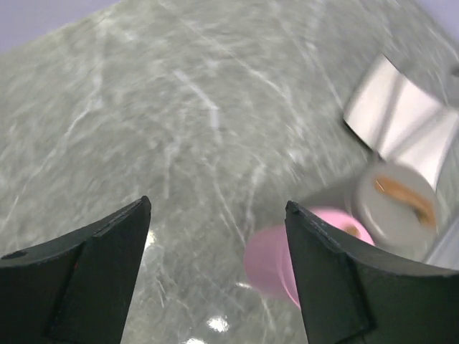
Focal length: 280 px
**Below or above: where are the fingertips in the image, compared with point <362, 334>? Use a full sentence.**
In the image, the fingertips are above point <362, 334>.

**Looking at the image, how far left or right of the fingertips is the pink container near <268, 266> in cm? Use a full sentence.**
The TCP must translate sideways to align with the pink container near <268, 266>, by 5.1 centimetres to the right.

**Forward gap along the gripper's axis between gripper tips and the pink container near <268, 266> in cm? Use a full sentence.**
Measured along the approach axis, the fingertips are short of the pink container near <268, 266> by 4.1 centimetres.

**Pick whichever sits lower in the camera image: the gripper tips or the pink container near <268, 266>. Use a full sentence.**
The pink container near <268, 266> is lower in the camera image.

